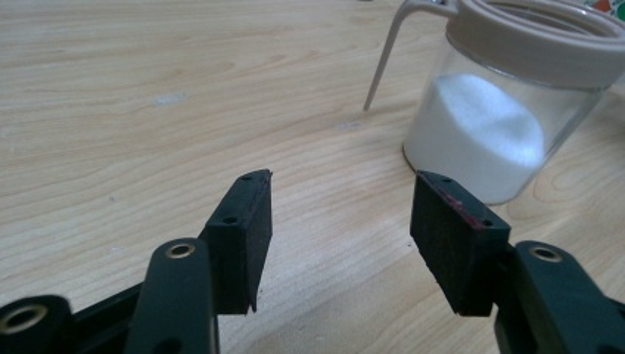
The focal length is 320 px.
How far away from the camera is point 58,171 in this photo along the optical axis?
164 mm

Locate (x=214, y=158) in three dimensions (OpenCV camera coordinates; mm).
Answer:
(-57, -11, 185)

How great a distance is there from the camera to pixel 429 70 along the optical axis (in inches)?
12.31

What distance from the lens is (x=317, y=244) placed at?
5.99 inches

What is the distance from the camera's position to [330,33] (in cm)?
34.7

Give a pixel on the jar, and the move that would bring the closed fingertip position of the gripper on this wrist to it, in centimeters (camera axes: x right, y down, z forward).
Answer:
(503, 124), offset (8.3, -3.3, 4.1)

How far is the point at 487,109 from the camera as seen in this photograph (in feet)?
0.51

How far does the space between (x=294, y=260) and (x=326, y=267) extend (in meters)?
0.01

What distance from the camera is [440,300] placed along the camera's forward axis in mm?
139

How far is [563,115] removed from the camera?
0.484ft

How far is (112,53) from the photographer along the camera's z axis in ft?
0.85

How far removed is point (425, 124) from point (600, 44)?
0.08m

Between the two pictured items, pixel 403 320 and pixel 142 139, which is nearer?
pixel 403 320

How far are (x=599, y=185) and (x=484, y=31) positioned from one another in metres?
0.15

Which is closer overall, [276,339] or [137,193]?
[276,339]

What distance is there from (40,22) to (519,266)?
38.5cm

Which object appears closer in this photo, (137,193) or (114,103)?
(137,193)

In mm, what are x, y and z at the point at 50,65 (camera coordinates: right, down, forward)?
(-193, -82, 234)
